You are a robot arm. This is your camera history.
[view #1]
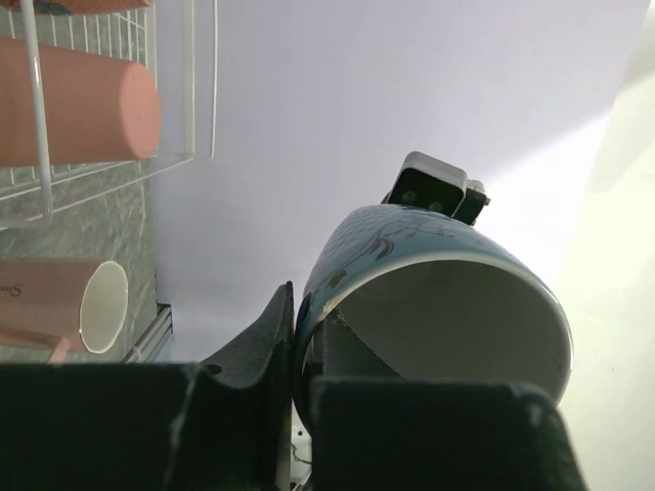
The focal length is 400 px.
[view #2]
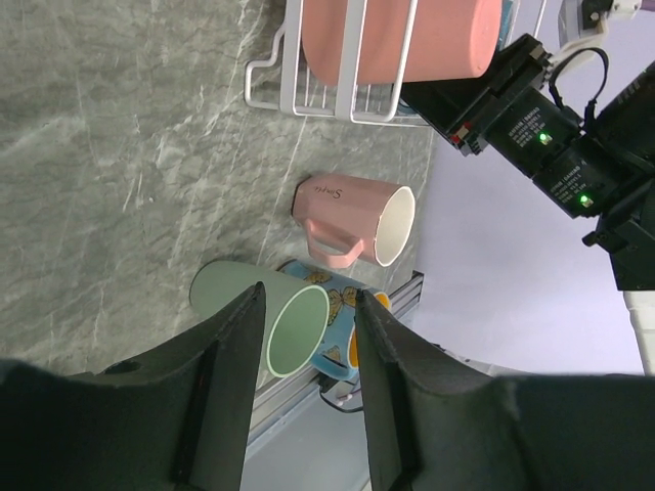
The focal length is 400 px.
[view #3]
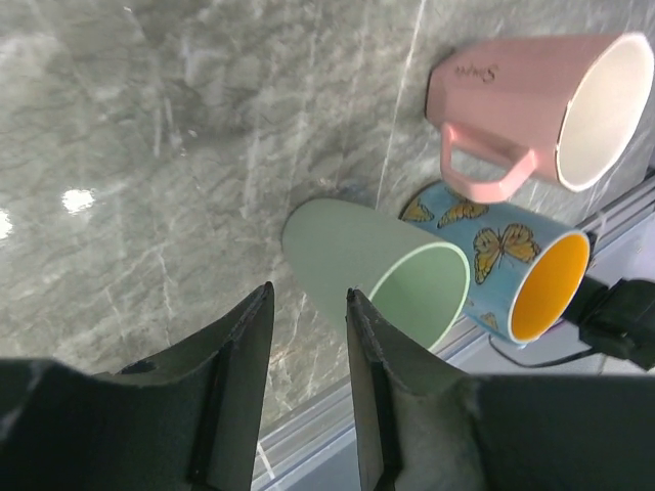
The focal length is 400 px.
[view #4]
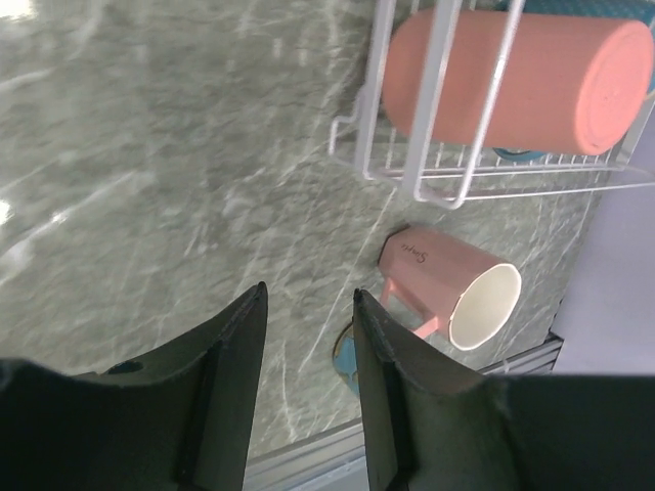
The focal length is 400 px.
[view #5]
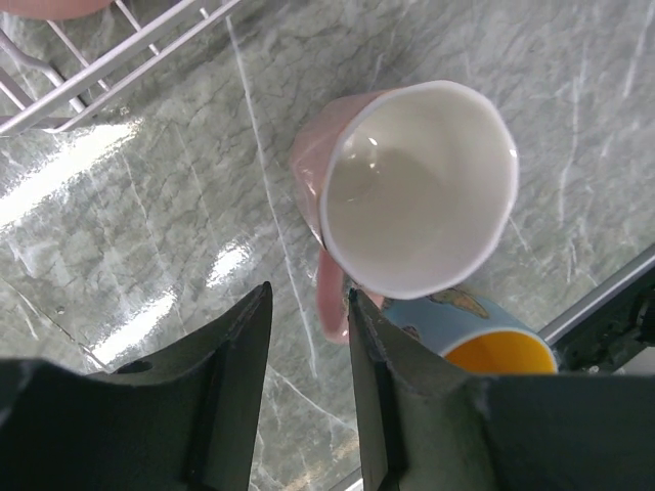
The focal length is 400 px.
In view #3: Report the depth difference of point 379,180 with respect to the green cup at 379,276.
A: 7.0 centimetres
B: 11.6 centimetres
B
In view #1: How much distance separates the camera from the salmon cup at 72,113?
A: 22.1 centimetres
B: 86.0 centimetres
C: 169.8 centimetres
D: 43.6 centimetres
A
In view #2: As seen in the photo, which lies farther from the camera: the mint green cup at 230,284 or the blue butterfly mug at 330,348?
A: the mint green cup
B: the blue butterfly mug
B
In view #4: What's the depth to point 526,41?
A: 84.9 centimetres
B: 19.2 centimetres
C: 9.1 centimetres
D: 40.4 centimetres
B
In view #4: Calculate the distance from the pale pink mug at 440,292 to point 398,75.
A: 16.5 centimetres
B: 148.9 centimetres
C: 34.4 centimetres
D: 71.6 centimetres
A
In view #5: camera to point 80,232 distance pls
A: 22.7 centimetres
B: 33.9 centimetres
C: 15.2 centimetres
A
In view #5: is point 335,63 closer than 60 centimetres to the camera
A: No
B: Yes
B
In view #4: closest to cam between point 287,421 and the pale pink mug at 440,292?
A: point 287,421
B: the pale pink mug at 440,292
B
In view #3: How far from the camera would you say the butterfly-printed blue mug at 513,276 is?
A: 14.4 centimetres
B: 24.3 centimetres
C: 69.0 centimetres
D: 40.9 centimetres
B
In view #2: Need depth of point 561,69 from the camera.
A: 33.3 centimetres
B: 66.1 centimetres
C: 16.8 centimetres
A
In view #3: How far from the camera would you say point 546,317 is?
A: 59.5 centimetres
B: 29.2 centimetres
B
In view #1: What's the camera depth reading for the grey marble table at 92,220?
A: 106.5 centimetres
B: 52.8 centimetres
B
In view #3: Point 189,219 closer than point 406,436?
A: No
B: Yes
A
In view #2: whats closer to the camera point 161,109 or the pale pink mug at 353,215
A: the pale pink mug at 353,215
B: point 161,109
B
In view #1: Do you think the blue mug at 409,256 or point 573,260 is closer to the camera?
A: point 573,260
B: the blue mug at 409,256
B
